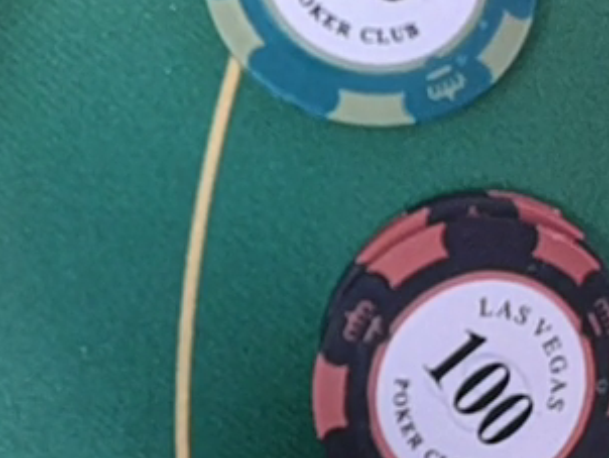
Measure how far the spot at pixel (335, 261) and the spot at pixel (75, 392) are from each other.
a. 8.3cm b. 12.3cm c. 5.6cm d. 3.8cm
d. 3.8cm

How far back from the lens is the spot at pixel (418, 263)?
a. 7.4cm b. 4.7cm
a. 7.4cm

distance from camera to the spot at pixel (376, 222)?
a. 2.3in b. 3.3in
b. 3.3in

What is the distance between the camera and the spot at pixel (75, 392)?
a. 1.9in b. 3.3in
b. 3.3in

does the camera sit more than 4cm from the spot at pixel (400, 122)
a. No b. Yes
b. Yes

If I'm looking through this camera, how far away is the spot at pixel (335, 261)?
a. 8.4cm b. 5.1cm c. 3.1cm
a. 8.4cm

